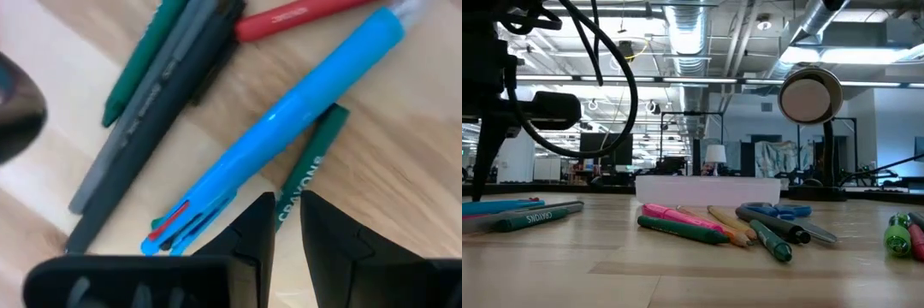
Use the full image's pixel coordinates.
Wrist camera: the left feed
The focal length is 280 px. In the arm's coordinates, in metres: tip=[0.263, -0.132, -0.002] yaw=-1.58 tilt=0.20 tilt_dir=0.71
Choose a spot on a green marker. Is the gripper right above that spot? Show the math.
Green marker: pixel (311, 167)
Spot straight below the gripper: (289, 200)
Offset right in the picture ≈ 0.009 m
Offset up in the picture ≈ 0.014 m
Picture right, in the arm's axes = (cos(yaw), sin(yaw)) = (cos(-1.58), sin(-1.58)) = (-0.009, -1.000)
Picture up, in the arm's axes = (-sin(yaw), cos(yaw)) = (1.000, -0.009)
Move = offset right × picture right + offset up × picture up = 0.009 × (-0.009, -1.000) + 0.014 × (1.000, -0.009) = (0.014, -0.009) m
New position = tip + move = (0.263, -0.132) + (0.014, -0.009) = (0.277, -0.141) m
Length of the move = √(0.014² + (-0.009)²) = 0.017 m
Lined up (within 0.02 m)? 0.017 < 0.02, so yes
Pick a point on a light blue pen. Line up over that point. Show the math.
Light blue pen: pixel (287, 129)
Spot straight below the gripper: (289, 200)
Offset right in the picture ≈ -0.001 m
Offset up in the picture ≈ 0.030 m
Picture right, in the arm's axes = (cos(yaw), sin(yaw)) = (cos(-1.58), sin(-1.58)) = (-0.009, -1.000)
Picture up, in the arm's axes = (-sin(yaw), cos(yaw)) = (1.000, -0.009)
Move = offset right × picture right + offset up × picture up = -0.001 × (-0.009, -1.000) + 0.030 × (1.000, -0.009) = (0.030, 0.001) m
New position = tip + move = (0.263, -0.132) + (0.030, 0.001) = (0.293, -0.131) m
Length of the move = √(0.030² + 0.001²) = 0.030 m
Lined up to begin with (within 0.02 m)? 0.030 ≥ 0.02, so no
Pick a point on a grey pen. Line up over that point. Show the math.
Grey pen: pixel (142, 111)
Spot straight below the gripper: (289, 200)
Offset right in the picture ≈ -0.059 m
Offset up in the picture ≈ 0.036 m
Picture right, in the arm's axes = (cos(yaw), sin(yaw)) = (cos(-1.58), sin(-1.58)) = (-0.009, -1.000)
Picture up, in the arm's axes = (-sin(yaw), cos(yaw)) = (1.000, -0.009)
Move = offset right × picture right + offset up × picture up = -0.059 × (-0.009, -1.000) + 0.036 × (1.000, -0.009) = (0.037, 0.059) m
New position = tip + move = (0.263, -0.132) + (0.037, 0.059) = (0.300, -0.073) m
Length of the move = √(0.037² + 0.059²) = 0.070 m
Lined up to begin with (within 0.02 m)? 0.070 ≥ 0.02, so no
